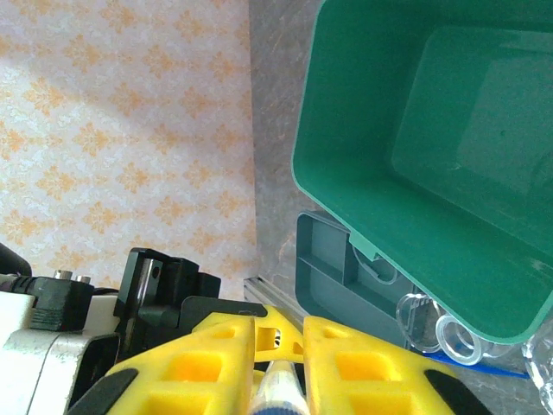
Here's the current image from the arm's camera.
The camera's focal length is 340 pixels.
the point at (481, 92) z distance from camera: 27 centimeters
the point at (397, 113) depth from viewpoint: 34 centimeters
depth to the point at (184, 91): 66 centimeters
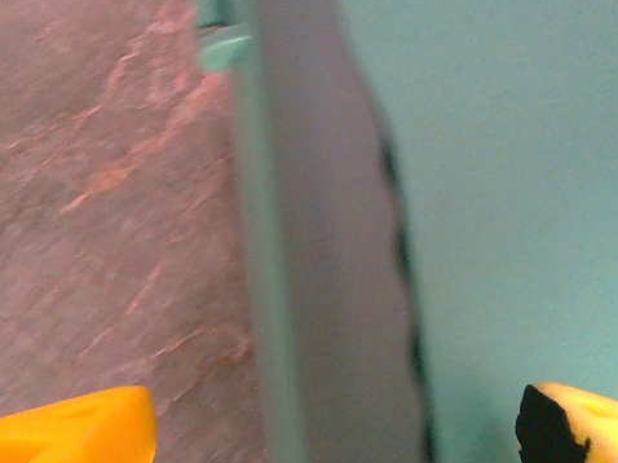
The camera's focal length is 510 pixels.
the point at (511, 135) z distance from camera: 10 centimeters
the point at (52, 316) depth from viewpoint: 23 centimeters
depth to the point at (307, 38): 10 centimeters
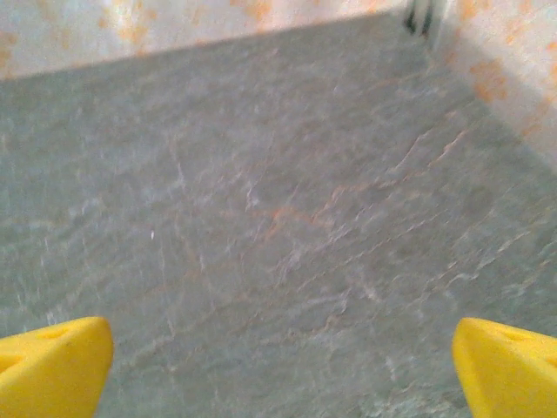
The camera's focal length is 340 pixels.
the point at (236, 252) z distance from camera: 22 centimeters
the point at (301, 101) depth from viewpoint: 32 centimeters
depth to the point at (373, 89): 32 centimeters
